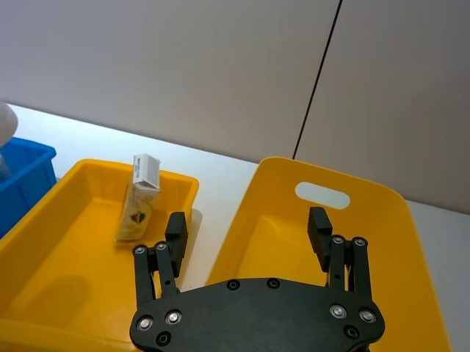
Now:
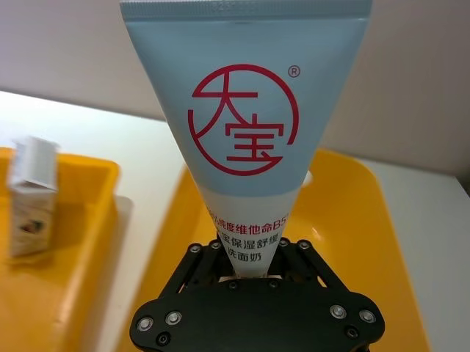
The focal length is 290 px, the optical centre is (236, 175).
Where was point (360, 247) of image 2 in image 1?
[393, 261]
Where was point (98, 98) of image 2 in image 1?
[178, 135]
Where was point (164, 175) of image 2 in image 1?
[226, 197]
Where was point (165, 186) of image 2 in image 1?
[227, 205]
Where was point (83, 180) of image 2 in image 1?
[170, 191]
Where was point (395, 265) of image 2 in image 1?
[420, 269]
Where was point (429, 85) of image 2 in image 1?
[459, 132]
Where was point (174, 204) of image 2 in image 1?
[243, 206]
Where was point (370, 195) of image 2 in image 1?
[401, 217]
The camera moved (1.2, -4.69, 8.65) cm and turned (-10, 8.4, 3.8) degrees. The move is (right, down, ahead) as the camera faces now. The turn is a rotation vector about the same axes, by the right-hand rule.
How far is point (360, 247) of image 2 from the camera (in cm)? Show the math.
In image 1: (393, 261)
Lens distortion: small
With the camera's turn undone = (393, 261) rotated by (10, -8.4, -3.8) degrees = (341, 196)
Disparity in y = 196 - 247 = -51 px
Pixels from centre = 196 - 175 = 21 px
Depth = (focal length · move down - pixels from centre · move ahead) / disparity = (290 · (-4.69) - 21 · 8.65) / (-51) = (-1360.1 - 181.65) / (-51) = -1541.75 / (-51) = 30.2 cm
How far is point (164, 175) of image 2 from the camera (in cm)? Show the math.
In image 1: (226, 197)
Lens distortion: small
With the camera's turn undone = (226, 197) rotated by (10, -8.4, -3.8) degrees = (183, 148)
Disparity in y = 148 - 175 = -27 px
Pixels from centre = 148 - 175 = -27 px
Depth = (focal length · move down - pixels from centre · move ahead) / disparity = (290 · (-4.69) - (-27) · 8.65) / (-27) = (-1360.1 - (-233.55)) / (-27) = -1126.55 / (-27) = 41.7 cm
